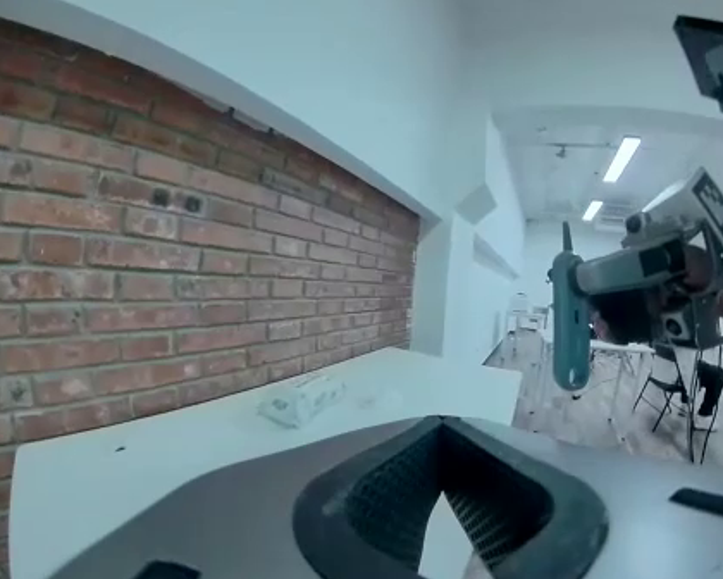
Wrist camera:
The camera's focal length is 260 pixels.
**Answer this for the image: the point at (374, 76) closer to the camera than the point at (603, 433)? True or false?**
True

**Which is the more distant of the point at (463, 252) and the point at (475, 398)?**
The point at (463, 252)

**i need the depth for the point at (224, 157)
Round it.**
Around 57 cm

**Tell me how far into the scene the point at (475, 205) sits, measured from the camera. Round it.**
Around 130 cm

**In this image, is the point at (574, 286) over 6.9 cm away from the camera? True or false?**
True

